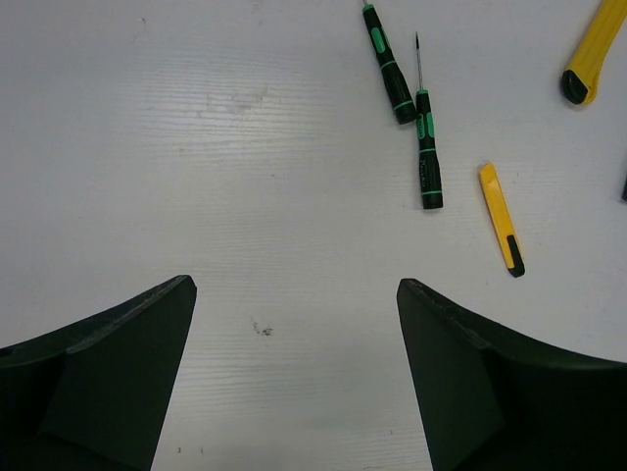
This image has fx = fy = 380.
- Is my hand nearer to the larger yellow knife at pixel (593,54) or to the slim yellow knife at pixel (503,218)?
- the slim yellow knife
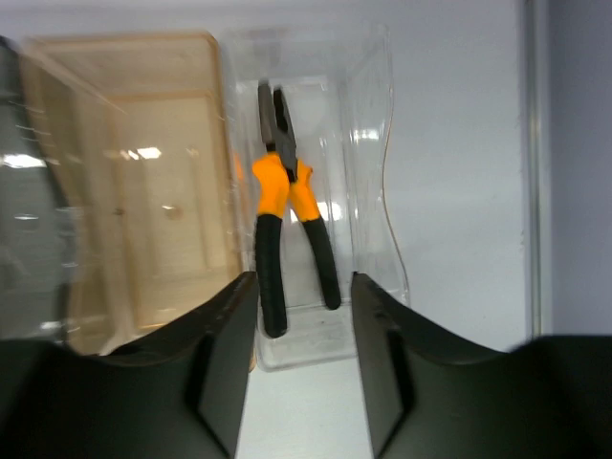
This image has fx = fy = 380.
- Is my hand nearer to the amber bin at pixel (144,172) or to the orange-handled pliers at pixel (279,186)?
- the orange-handled pliers
